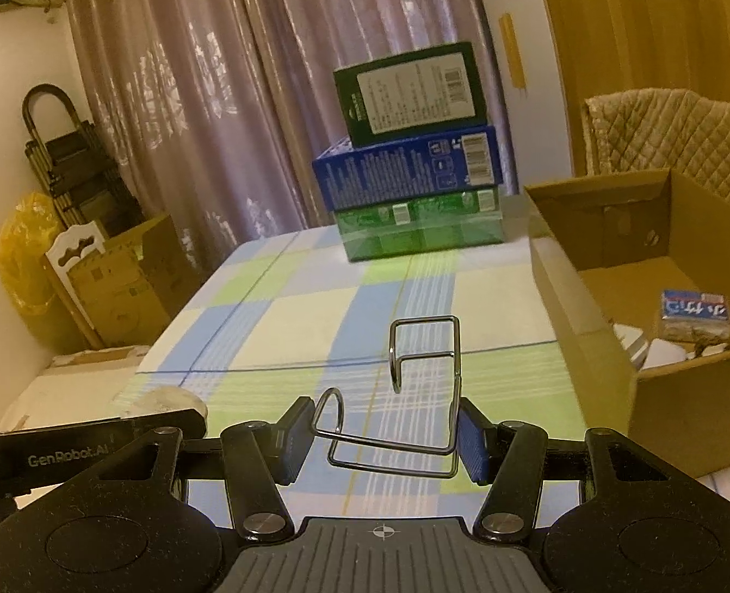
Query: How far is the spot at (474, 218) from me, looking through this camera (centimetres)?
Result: around 58.9 cm
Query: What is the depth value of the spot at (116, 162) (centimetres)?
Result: around 177.1 cm
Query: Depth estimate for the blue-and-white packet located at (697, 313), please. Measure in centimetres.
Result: around 30.4 cm
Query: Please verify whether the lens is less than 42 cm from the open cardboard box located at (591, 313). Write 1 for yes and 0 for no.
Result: 1
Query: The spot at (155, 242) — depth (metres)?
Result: around 1.232 m
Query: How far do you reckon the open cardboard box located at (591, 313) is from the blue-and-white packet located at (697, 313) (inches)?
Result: around 7.6 in
